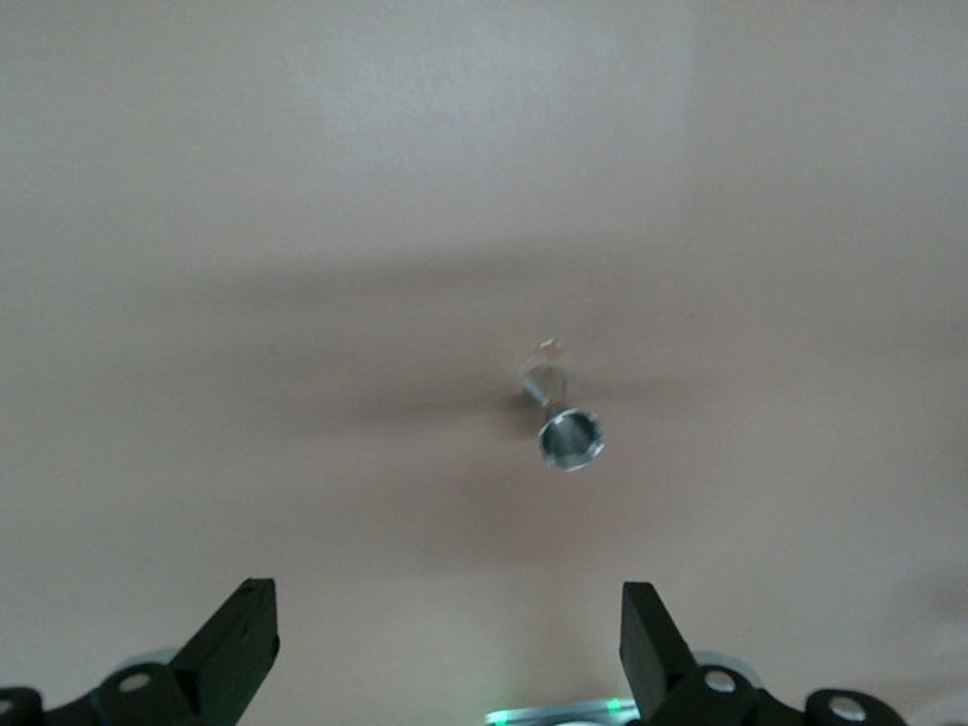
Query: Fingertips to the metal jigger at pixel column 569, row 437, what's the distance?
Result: Something like 11.4 in.
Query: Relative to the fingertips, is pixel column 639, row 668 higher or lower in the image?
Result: Pixel column 639, row 668 is lower in the image.
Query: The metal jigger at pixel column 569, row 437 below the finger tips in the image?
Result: No.
